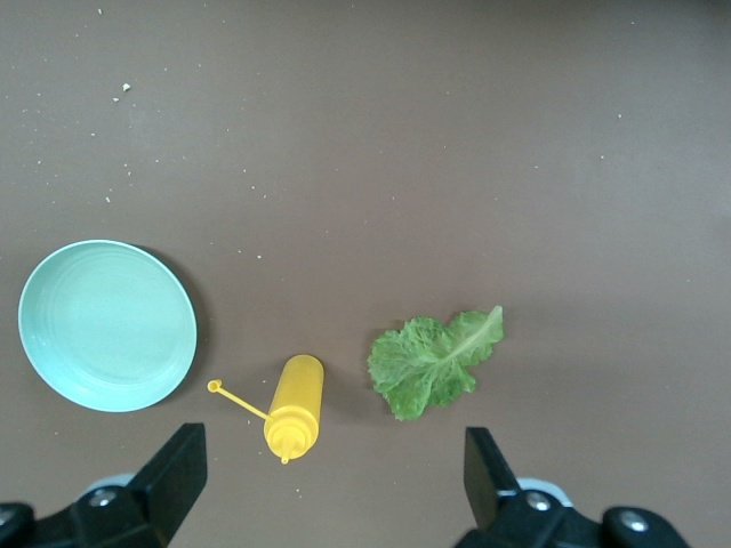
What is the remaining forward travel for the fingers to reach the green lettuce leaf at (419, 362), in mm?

Still 329 millimeters.

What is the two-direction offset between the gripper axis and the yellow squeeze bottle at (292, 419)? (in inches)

You'd move 2.0 inches to the left and 3.4 inches down.

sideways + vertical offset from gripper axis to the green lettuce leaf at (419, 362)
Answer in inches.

The alignment correction needed for the green lettuce leaf at (419, 362) in the tool frame is 2.8 inches to the right and 3.0 inches down.

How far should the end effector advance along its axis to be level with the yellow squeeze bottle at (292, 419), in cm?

Around 20.2 centimeters forward.

